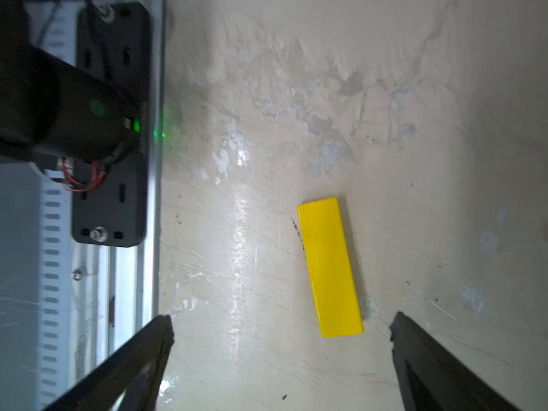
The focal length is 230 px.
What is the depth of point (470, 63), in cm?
15.9
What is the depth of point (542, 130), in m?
0.15
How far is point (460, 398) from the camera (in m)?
0.06
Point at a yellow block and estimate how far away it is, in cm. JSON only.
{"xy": [321, 223], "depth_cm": 16.8}
